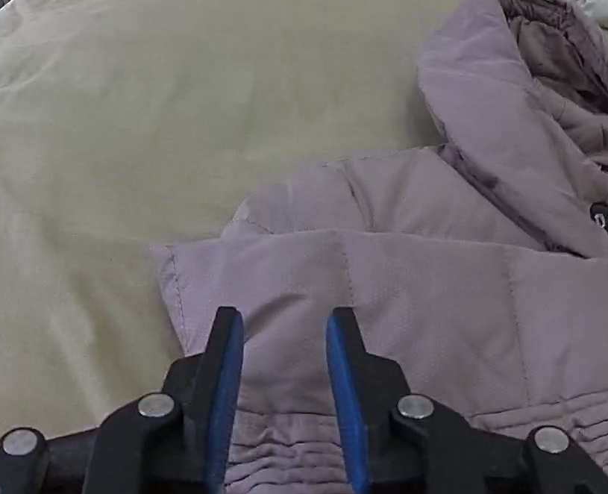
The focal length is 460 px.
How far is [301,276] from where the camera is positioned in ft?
0.527

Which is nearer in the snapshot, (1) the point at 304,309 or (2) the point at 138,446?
(2) the point at 138,446

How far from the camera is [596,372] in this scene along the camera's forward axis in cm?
14.7

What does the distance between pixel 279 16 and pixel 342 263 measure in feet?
1.242

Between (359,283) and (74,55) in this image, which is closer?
(359,283)

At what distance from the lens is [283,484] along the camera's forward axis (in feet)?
0.342

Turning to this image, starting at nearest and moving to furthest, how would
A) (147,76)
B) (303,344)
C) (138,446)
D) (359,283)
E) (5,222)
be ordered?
(138,446), (303,344), (359,283), (5,222), (147,76)

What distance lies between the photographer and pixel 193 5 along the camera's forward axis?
0.450 metres

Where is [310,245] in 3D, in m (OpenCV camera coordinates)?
(0.002, 0.000, 0.168)

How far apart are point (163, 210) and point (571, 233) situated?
21.1cm

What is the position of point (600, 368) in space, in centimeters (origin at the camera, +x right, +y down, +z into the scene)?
(11.5, 5.0, 14.8)

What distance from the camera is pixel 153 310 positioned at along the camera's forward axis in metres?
0.190

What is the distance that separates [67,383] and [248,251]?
0.296 feet

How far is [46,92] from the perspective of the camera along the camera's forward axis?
0.980 ft

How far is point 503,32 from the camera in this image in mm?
288

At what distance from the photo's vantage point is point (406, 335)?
153mm

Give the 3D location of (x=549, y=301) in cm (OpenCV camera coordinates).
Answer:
(9.9, 2.4, 16.6)

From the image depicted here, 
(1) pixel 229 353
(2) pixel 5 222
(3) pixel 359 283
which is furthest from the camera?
(2) pixel 5 222

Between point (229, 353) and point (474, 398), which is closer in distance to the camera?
point (229, 353)

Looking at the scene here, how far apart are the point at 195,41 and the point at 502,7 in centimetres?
29.5

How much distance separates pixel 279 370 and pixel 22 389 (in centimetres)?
10.8

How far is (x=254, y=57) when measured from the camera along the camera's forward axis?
0.369m
